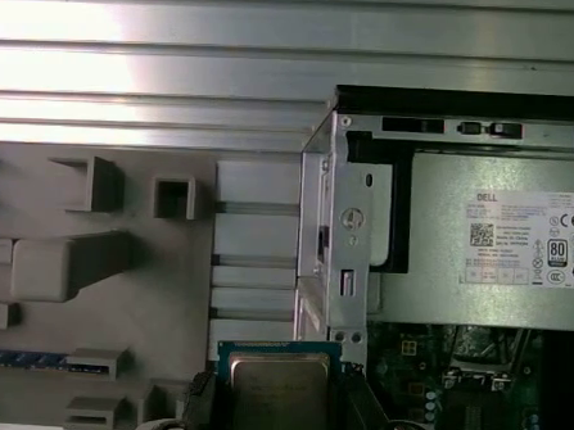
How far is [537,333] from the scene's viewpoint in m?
0.380

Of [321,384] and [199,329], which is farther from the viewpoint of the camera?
[199,329]

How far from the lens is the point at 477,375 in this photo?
1.224ft

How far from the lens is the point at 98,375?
13.73 inches

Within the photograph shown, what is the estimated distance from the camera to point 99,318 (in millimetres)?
373

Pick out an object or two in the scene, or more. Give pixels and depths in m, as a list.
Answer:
- cpu (279, 402): 0.149 m

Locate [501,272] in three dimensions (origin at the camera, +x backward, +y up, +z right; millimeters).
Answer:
(-233, -25, 95)

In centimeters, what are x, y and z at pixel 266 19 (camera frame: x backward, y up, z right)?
(-38.6, 15.1, -1.6)

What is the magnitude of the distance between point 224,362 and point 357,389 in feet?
0.129

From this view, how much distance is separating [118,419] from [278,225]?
0.594ft

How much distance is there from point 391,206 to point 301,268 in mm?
167

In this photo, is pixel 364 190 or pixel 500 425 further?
pixel 500 425

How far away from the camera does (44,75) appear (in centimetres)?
37.6

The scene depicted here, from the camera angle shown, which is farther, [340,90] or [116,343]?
[116,343]

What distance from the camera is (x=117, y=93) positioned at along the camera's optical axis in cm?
37.9

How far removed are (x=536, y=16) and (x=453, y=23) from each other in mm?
64

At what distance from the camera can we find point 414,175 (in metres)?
0.229

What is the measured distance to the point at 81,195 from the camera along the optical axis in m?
0.372
